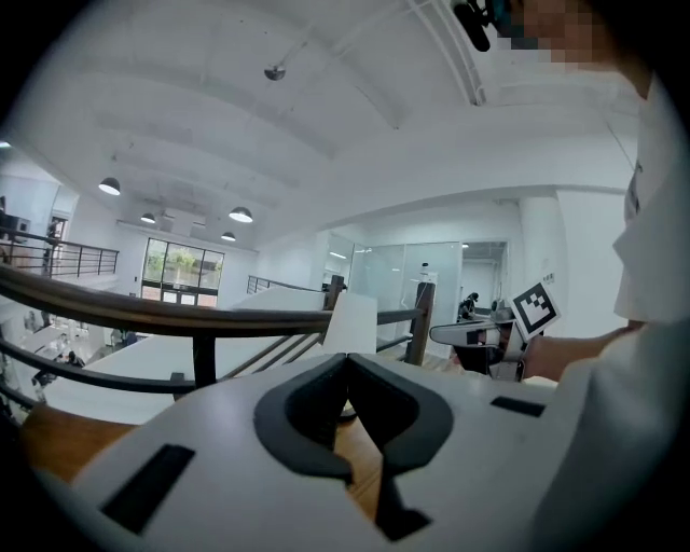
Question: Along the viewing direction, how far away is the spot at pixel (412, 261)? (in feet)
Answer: 11.3 feet

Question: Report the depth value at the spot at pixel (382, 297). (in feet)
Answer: 12.7 feet

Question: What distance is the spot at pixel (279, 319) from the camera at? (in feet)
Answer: 1.5 feet

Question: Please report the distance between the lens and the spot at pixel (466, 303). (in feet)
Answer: 11.4 feet

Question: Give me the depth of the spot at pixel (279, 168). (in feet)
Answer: 10.3 feet

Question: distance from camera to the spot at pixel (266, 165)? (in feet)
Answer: 9.9 feet

